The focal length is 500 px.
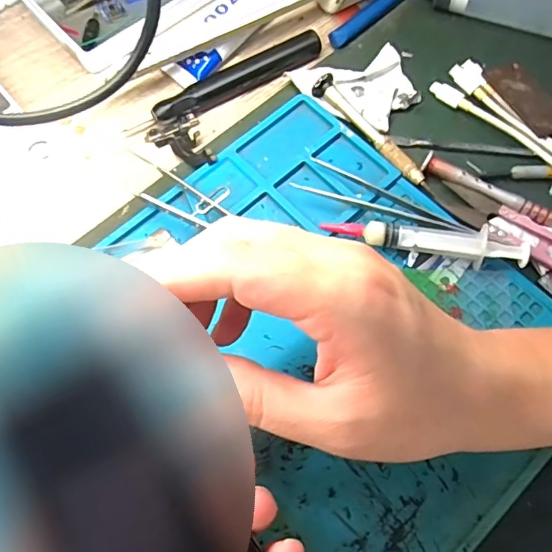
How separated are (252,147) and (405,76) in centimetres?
11.7

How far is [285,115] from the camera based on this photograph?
0.328m

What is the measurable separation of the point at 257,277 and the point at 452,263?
165 millimetres

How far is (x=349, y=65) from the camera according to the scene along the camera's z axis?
13.62 inches

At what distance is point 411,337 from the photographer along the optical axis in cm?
16.5

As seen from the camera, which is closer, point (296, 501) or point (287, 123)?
point (296, 501)

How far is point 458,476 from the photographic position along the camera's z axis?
245 mm

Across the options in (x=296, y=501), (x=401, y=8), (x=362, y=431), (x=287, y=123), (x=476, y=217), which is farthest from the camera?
(x=401, y=8)

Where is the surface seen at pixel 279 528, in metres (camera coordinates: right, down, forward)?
(0.001, 0.120, 0.238)

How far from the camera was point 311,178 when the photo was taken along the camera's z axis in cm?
31.3

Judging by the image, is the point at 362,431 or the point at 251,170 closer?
the point at 362,431

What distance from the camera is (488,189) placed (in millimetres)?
299

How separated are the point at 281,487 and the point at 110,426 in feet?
0.319

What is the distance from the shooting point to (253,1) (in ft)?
1.128

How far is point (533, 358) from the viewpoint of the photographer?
0.637 feet

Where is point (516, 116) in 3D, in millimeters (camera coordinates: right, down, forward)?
(152, -101, 317)

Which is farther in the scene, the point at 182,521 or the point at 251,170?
the point at 251,170

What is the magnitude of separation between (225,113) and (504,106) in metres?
0.183

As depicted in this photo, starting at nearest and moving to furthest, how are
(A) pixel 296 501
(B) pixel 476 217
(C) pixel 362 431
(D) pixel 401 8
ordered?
(C) pixel 362 431, (A) pixel 296 501, (B) pixel 476 217, (D) pixel 401 8

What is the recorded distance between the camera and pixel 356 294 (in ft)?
0.529

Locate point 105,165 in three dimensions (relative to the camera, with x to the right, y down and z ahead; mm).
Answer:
(-111, -72, 325)

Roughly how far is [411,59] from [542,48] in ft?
0.304

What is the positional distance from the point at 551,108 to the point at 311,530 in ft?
0.964
